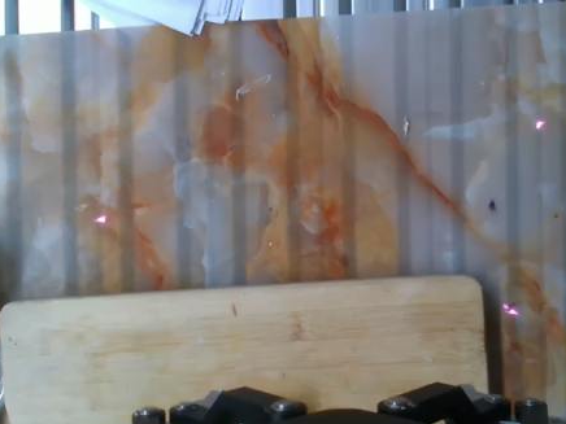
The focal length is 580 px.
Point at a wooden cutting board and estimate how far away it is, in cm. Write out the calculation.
Position in the image: (258, 350)
Edges: (4, 387), (485, 354)
Size in pixels = sqrt((485 - 4)^2 + (387 - 354)^2) = 482 px
Real size: about 33.3 cm
Depth = focal length * real size / size in pixels = 580 * 33.3 / 482 = 40.1 cm
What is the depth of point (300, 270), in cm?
42.4
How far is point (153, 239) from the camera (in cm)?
42.2
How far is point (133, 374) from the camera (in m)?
0.40
